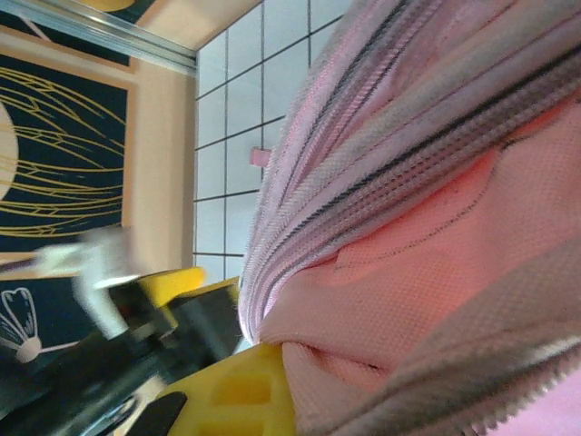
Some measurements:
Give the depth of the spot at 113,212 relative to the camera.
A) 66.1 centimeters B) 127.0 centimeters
A) 66.1 centimeters
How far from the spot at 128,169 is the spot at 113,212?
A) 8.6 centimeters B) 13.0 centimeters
A) 8.6 centimeters
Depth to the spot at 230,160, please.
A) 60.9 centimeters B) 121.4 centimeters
A) 60.9 centimeters
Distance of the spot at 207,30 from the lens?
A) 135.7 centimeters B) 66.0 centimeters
B) 66.0 centimeters
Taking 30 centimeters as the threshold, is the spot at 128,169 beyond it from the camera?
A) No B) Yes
B) Yes
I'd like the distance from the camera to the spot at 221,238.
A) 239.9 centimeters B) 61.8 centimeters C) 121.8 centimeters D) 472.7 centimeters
B) 61.8 centimeters
